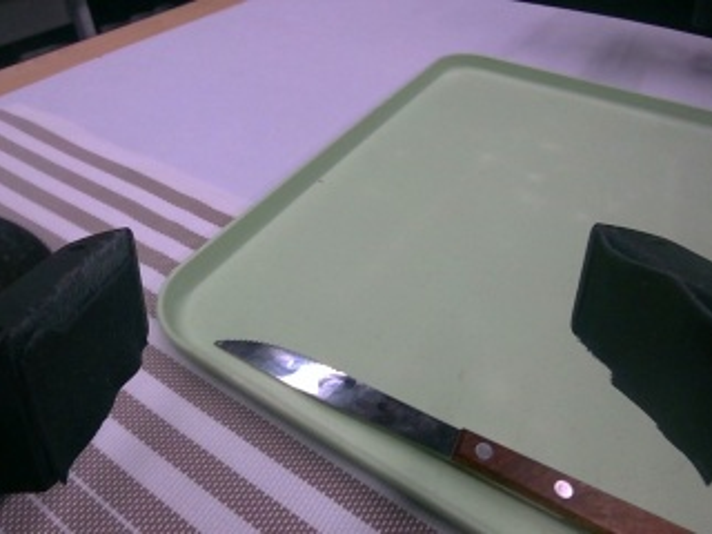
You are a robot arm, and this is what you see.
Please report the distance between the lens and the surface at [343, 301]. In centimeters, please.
From where the picture was taken, the surface at [343, 301] is about 23.3 centimeters away.
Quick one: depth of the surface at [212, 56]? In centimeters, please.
From where the picture was taken, the surface at [212, 56] is about 45.1 centimeters away.
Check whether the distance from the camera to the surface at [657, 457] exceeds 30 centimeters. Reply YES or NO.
NO
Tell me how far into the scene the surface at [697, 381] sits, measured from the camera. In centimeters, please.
In this image, the depth of the surface at [697, 381] is roughly 7.2 centimeters.
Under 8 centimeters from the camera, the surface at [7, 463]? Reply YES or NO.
YES
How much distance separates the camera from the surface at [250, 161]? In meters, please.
The distance from the camera to the surface at [250, 161] is 0.319 meters.
